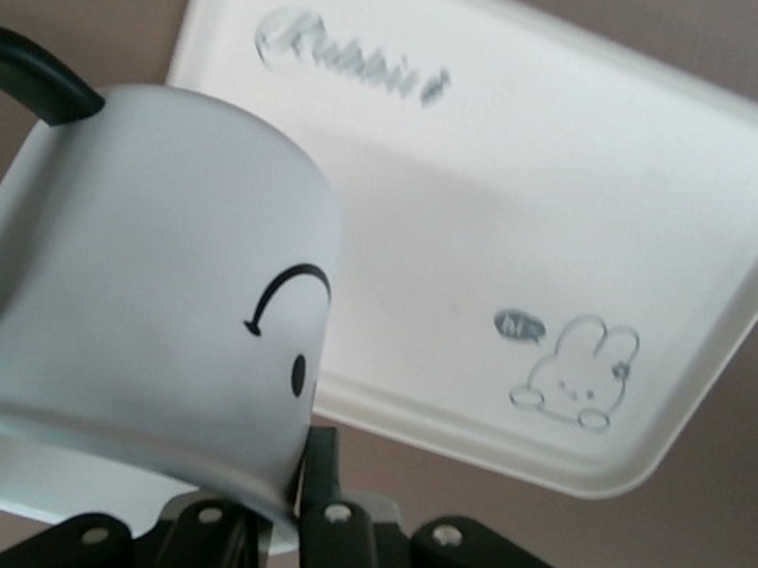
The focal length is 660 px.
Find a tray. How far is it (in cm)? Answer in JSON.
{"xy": [546, 199], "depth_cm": 31.4}
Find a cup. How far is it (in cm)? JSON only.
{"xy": [122, 300], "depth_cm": 11.4}
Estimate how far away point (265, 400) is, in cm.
12.3
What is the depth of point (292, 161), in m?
0.15
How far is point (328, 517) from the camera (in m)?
0.12
